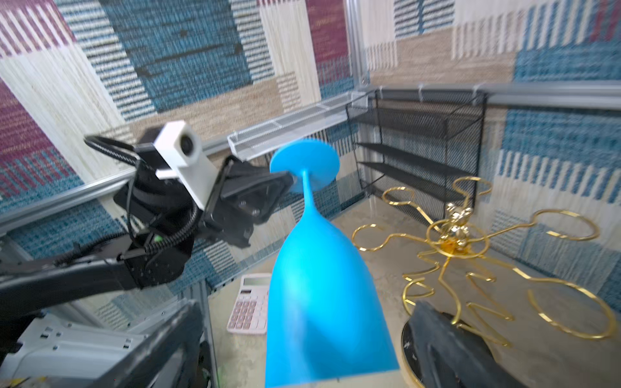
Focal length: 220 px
[request] How far off is the point at 269,183 from whoever took this picture? A rough figure will do.
[reply] approximately 23 cm
[request] How far off is the point at 414,354 from whoever took this picture? A rough figure will do.
[reply] approximately 42 cm
[request] How far off is the point at 395,97 from whoever took this picture? A rough figure will do.
[reply] approximately 64 cm
[request] How far off is the point at 57,152 from whoever took this picture? A rough figure will do.
[reply] approximately 48 cm
[request] How far off is the point at 234,320 from whoever took this picture? A rough figure will do.
[reply] approximately 58 cm
